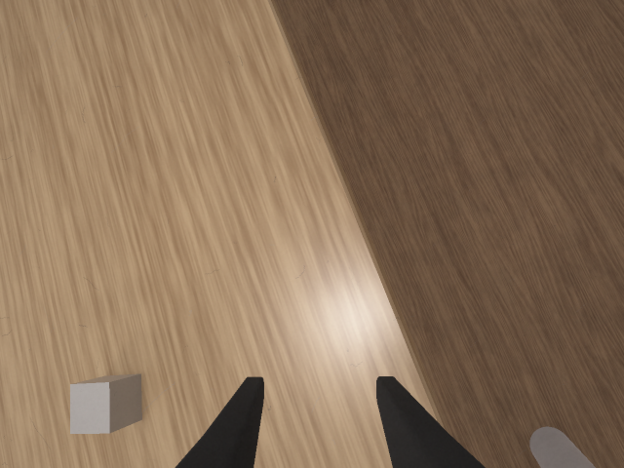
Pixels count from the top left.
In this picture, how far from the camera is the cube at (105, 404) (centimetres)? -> 25.8 cm
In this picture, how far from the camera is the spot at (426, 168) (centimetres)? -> 119.7 cm
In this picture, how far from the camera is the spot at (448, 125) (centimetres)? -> 119.6 cm
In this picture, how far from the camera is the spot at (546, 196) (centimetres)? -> 110.1 cm
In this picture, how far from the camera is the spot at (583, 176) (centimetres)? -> 108.3 cm
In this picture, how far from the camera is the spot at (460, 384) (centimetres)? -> 109.5 cm
